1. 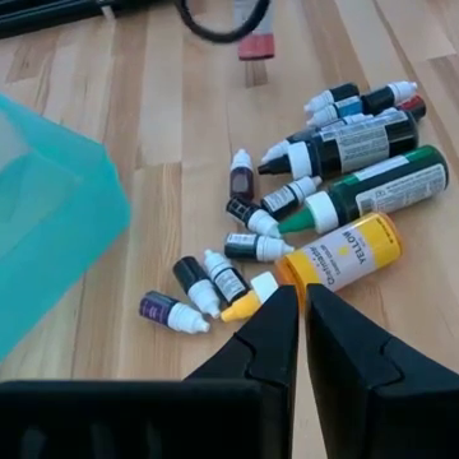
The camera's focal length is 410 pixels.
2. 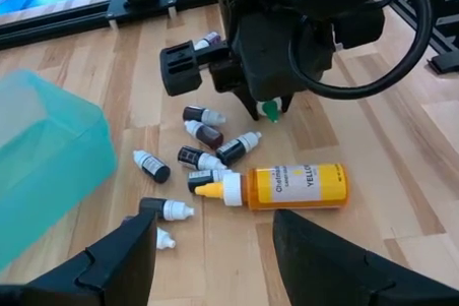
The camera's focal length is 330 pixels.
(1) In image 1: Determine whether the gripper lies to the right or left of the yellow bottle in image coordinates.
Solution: left
